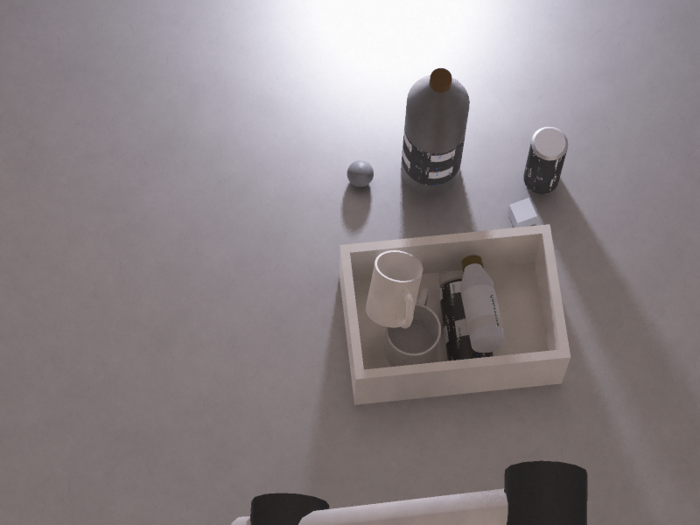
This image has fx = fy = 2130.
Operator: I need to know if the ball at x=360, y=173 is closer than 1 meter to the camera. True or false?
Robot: False
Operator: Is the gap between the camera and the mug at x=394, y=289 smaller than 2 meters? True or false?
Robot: False
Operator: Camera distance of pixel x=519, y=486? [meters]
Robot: 2.56
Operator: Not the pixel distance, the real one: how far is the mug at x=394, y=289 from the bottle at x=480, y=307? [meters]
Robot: 0.13
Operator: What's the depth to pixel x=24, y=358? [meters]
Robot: 3.06
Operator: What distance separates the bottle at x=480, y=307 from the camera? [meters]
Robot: 2.97
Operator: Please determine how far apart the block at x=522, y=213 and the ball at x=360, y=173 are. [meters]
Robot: 0.25
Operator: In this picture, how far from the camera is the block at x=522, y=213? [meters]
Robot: 3.12
